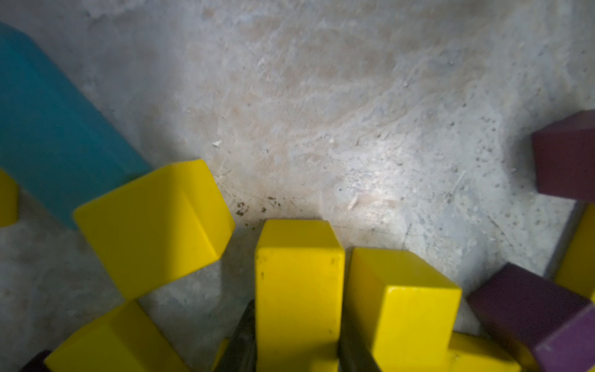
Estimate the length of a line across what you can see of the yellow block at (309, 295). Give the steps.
Actual span ~ 2.8 cm
Edges: (255, 295), (342, 295)
Span in the image = 342 - 255 = 87 px
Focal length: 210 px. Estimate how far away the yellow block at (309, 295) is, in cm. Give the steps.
Distance from the camera = focal length * actual span / span in the image = 210 * 2.8 / 87 = 6.8 cm
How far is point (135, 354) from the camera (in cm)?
8.1
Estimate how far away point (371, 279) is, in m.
0.079
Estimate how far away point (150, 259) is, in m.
0.062
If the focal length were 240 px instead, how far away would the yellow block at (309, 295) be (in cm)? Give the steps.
Distance from the camera = focal length * actual span / span in the image = 240 * 2.8 / 87 = 7.7 cm
